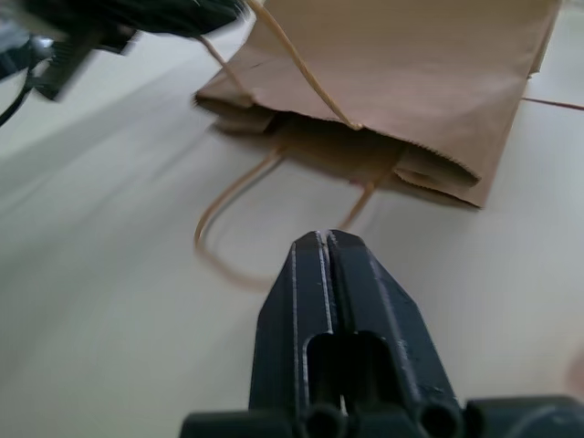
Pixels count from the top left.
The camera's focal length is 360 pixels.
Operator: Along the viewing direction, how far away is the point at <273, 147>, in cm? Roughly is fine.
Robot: 25 cm
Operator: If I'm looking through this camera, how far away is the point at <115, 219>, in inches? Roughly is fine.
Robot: 9 in
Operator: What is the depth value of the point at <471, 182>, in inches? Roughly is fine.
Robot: 7 in
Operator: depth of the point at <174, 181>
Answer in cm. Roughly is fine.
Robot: 25 cm
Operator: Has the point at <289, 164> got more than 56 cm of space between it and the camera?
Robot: No
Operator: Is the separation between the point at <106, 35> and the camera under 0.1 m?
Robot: No
